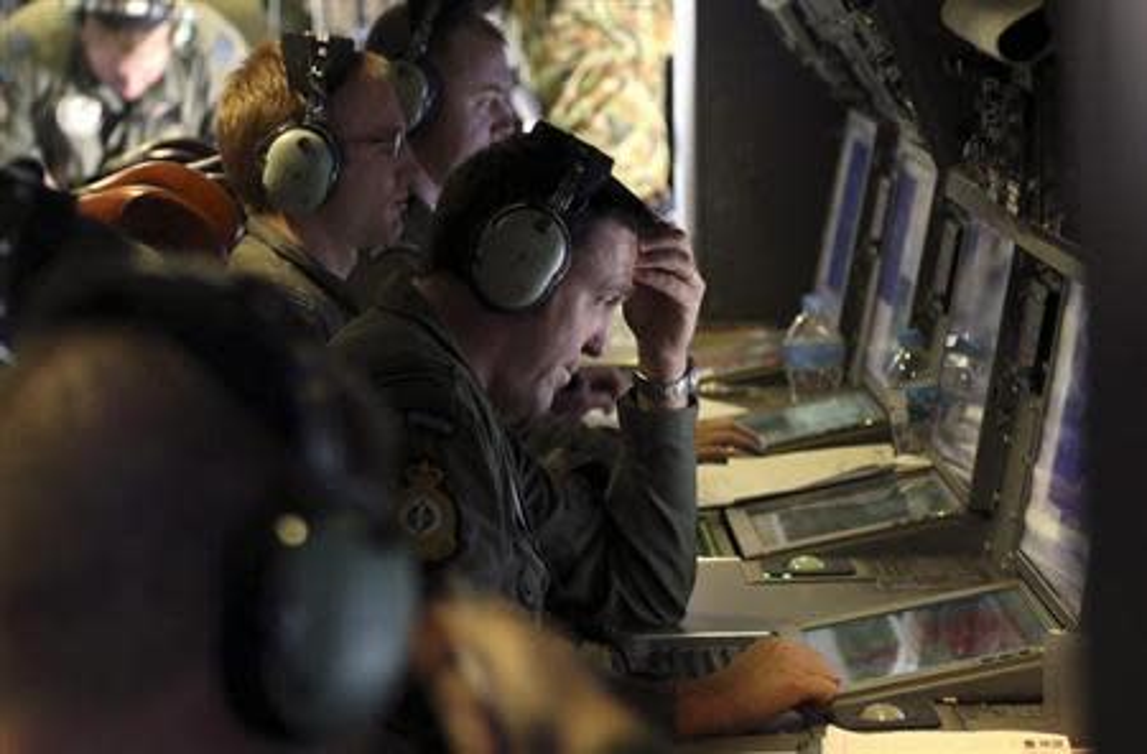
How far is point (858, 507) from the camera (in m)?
5.633
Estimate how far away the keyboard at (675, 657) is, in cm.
456.7
